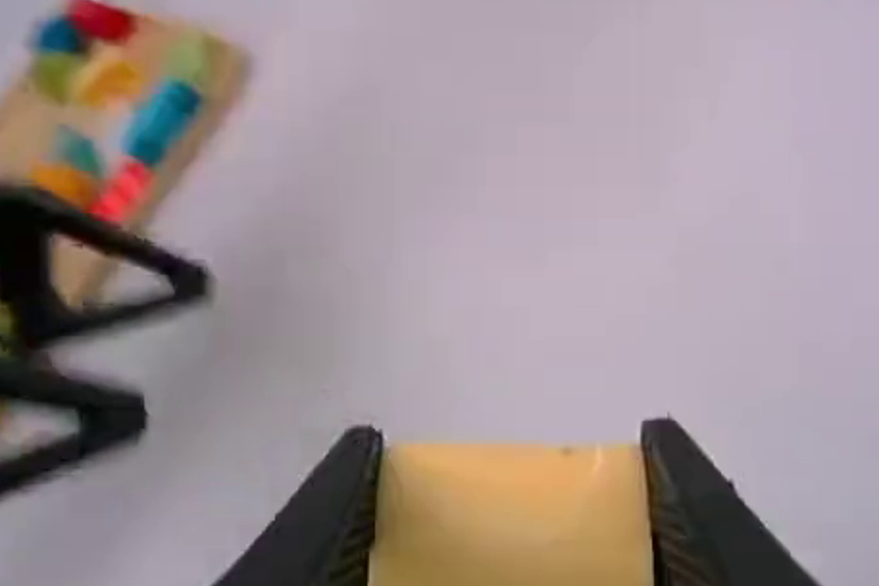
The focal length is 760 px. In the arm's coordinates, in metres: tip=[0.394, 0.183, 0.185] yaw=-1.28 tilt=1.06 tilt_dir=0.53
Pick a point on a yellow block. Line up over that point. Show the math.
Yellow block: pixel (506, 542)
Where the gripper would land: (521, 467)
Error right in the picture ≈ 0.001 m
Error up in the picture ≈ -0.010 m
Picture right, in the arm's axes = (cos(yaw), sin(yaw)) = (cos(-1.28), sin(-1.28)) = (0.287, -0.958)
Picture up, in the arm's axes = (-sin(yaw), cos(yaw)) = (0.958, 0.287)
Move = error right × picture right + error up × picture up = 0.001 × (0.287, -0.958) + (-0.010) × (0.958, 0.287) = (-0.009, -0.004) m
Target = tip + move = (0.394, 0.183) + (-0.009, -0.004) = (0.385, 0.179) m
Length of the move = √((-0.009)² + (-0.004)²) = 0.010 m
Lined up before moving (within 0.02 m)? 0.010 < 0.02, so yes
